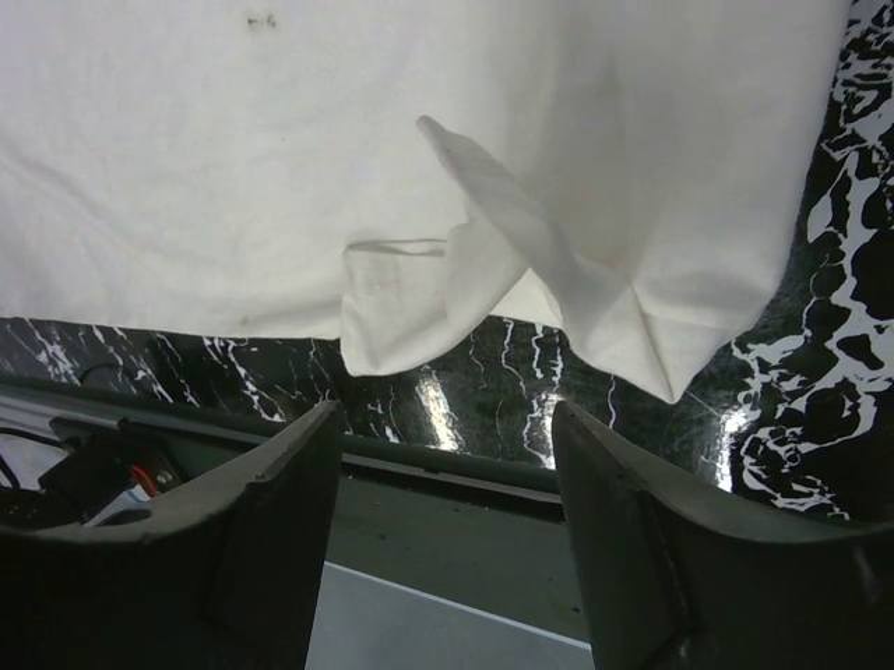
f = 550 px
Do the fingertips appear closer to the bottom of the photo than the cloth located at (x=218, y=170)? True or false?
true
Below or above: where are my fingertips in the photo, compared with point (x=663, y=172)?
below
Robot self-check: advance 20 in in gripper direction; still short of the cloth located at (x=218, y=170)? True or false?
false
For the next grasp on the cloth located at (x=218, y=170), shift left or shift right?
left
